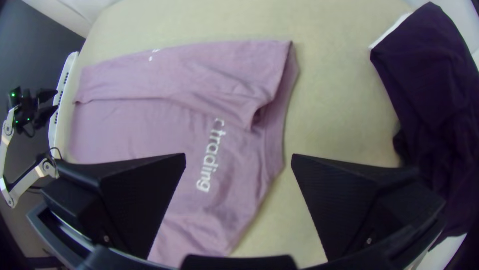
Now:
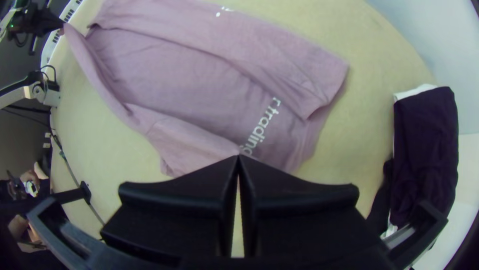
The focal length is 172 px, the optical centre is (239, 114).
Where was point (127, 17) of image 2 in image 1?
[96, 88]
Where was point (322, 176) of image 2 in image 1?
hidden
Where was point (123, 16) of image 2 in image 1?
[93, 88]
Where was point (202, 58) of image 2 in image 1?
[149, 105]
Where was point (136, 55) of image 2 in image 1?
[107, 120]
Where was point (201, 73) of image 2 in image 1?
[151, 119]
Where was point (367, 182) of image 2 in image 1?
hidden
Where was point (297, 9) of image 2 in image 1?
[220, 16]
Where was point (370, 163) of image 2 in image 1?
[373, 148]
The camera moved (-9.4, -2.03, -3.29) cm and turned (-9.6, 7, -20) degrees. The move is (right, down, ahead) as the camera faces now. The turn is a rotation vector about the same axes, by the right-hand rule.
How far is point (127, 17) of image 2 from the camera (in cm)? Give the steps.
Same point in image 1: (96, 88)
Lens distortion: too large to triangulate
Depth by eye ≈ 28.9 cm
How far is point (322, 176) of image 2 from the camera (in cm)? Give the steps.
Same point in image 1: hidden, so can't triangulate
Depth by eye ≈ 21.3 cm
